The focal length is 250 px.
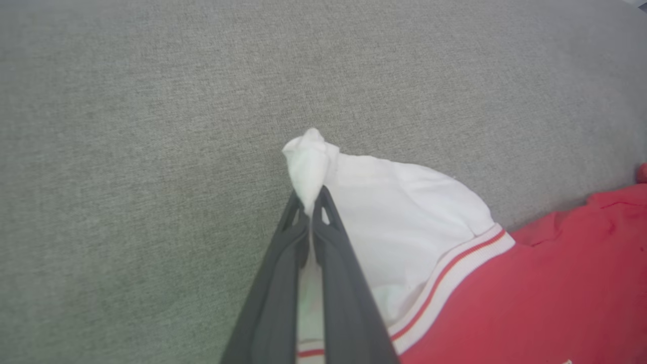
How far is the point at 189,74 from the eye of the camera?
0.154 metres

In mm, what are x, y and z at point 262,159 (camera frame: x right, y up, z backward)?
(-35, 9, -146)

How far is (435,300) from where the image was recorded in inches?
5.49

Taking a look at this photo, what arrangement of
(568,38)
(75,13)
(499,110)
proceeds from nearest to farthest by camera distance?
(75,13)
(499,110)
(568,38)

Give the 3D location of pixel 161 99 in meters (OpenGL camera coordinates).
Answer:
(-0.096, 0.045, -0.145)

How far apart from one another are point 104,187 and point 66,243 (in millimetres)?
32

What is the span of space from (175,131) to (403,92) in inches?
6.09

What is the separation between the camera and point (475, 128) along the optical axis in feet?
0.612

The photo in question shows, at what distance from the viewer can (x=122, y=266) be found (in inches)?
4.67

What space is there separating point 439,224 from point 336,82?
116mm

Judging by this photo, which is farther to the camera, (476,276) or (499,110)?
(499,110)

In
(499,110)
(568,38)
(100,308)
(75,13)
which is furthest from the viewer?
(568,38)

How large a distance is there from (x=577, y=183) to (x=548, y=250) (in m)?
0.076

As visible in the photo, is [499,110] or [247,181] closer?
[247,181]

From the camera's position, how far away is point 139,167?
132 millimetres

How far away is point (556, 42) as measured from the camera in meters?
0.250

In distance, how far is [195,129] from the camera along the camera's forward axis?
0.144 m

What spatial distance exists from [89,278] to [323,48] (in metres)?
0.195

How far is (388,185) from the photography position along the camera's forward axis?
0.498ft

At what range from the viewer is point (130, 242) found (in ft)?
0.399

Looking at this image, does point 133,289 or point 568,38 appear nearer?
point 133,289

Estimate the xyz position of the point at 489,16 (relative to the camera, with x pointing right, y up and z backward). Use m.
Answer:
(0.168, 0.159, -0.238)

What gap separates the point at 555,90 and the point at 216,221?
311 mm
